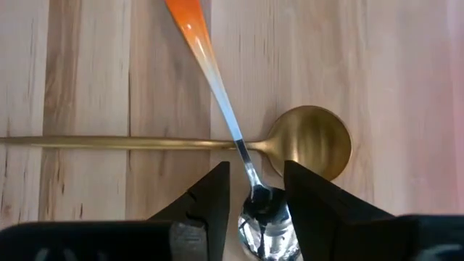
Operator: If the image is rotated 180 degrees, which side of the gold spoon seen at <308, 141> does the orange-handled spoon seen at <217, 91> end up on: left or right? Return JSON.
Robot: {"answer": "right"}
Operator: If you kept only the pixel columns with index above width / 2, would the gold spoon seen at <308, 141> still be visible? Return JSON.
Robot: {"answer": "yes"}
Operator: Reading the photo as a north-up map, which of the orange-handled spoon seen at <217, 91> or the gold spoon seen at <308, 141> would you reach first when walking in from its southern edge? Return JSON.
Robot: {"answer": "the gold spoon"}
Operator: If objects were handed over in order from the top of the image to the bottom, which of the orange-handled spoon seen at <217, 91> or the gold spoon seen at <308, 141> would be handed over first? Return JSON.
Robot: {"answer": "the orange-handled spoon"}
